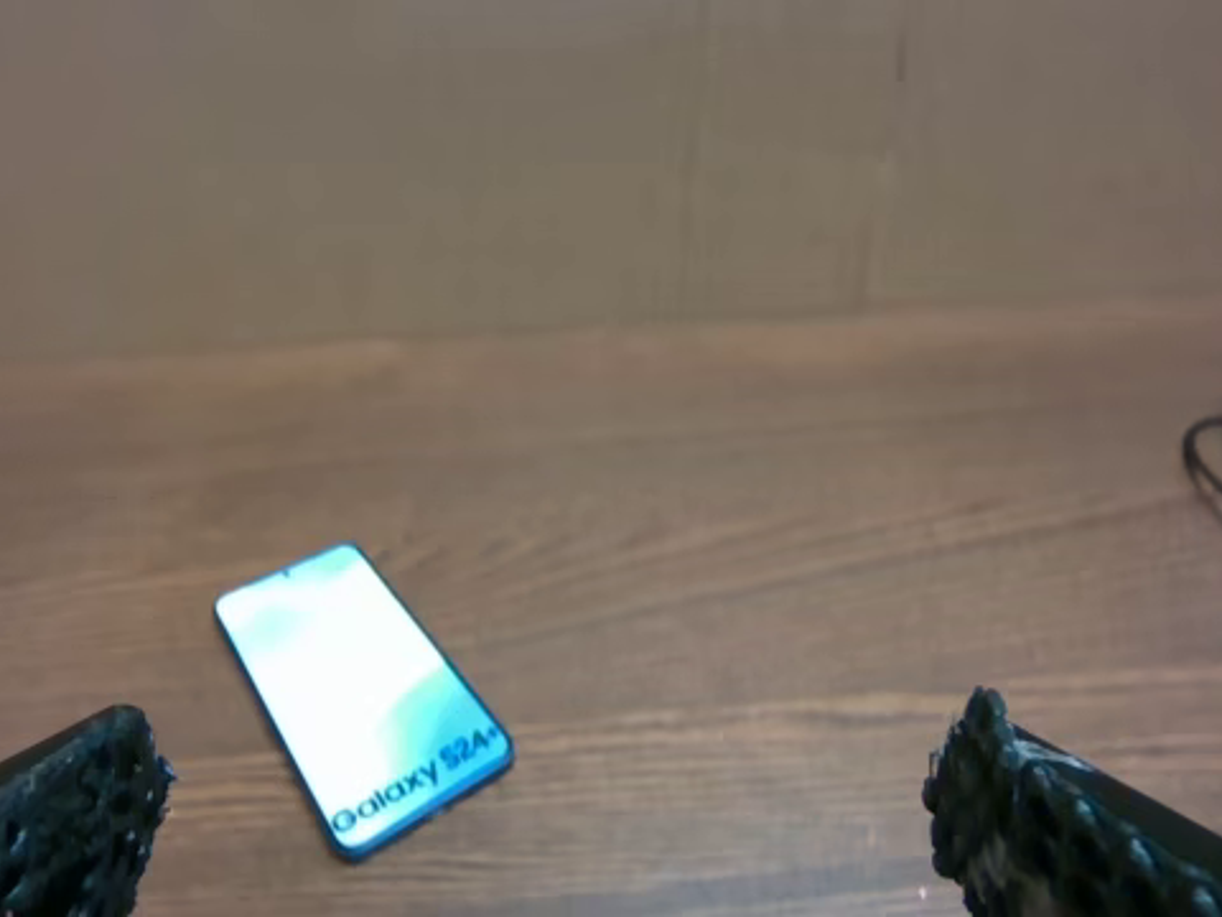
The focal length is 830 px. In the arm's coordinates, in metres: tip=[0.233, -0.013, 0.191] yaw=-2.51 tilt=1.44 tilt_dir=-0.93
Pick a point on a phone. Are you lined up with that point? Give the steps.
Phone: pixel (393, 737)
Going straight down, the gripper lands: below the picture
Gap right in the picture ≈ -0.066 m
Gap up in the picture ≈ 0.150 m
Picture right, in the arm's axes = (cos(yaw), sin(yaw)) = (cos(-2.51), sin(-2.51)) = (-0.807, -0.590)
Picture up, in the arm's axes = (-sin(yaw), cos(yaw)) = (0.590, -0.807)
Move = gap right * picture right + gap up * picture up = -0.066 * (-0.807, -0.590) + 0.150 * (0.590, -0.807) = (0.142, -0.082) m
Goal = tip + move = (0.233, -0.013) + (0.142, -0.082) = (0.375, -0.095) m
Length of the move = sqrt(0.142^2 + (-0.082)^2) = 0.164 m
Lined up (within 0.02 m)? 0.164 >= 0.02, so no
